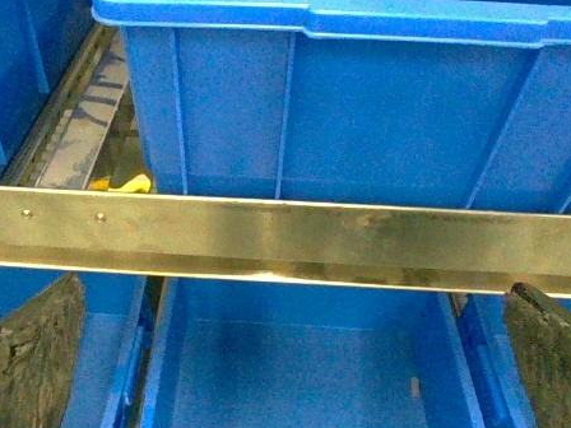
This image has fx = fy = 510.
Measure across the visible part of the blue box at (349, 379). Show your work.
Physical size ≈ 43.6 cm
Opposite edges: (147, 379), (469, 379)
Apparent size = 469 - 147 = 322 px
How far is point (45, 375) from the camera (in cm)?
8.5
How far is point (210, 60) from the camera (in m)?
0.301
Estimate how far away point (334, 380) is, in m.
0.848
